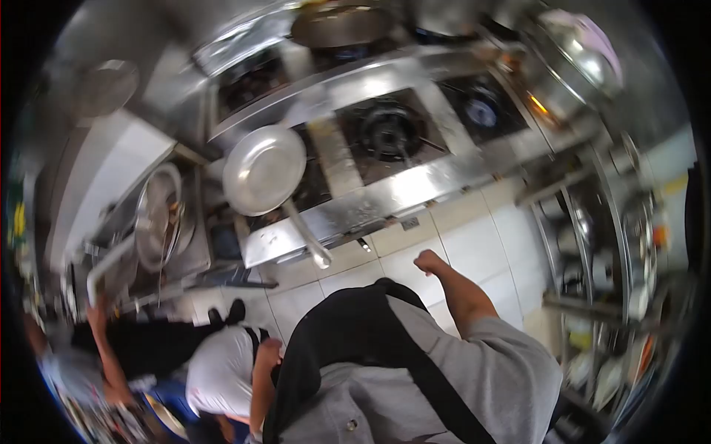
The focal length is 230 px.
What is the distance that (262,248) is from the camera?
68.8 cm

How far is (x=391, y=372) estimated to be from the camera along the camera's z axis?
0.629 ft

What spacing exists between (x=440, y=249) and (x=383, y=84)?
39.93 inches

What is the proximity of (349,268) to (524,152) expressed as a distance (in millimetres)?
1164

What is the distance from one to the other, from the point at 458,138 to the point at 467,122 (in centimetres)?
12.4

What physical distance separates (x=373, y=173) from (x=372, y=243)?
0.793 m

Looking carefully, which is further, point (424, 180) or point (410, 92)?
point (410, 92)

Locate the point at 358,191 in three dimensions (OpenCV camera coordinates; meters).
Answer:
(0.007, -0.081, 0.669)

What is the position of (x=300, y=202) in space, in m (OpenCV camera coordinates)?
(-0.172, -0.051, 0.695)

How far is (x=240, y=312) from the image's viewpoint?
4.593 feet

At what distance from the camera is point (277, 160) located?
72.7 cm

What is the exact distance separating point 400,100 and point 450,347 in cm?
77.3

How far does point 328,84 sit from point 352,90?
0.359 ft

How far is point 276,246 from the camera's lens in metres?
0.685

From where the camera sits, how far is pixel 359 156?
2.430ft

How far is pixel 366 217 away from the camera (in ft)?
2.201

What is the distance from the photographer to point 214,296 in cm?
145.7

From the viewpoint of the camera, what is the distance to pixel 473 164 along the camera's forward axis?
26.78 inches

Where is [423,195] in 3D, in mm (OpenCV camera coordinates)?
(206, -72, 673)
